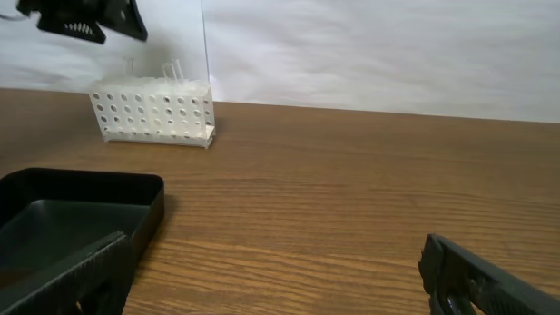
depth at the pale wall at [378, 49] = 0.557 meters
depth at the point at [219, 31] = 0.571 meters
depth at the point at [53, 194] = 0.356 meters
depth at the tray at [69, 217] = 0.338 meters
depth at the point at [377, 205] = 0.376 meters
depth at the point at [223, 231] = 0.330 meters
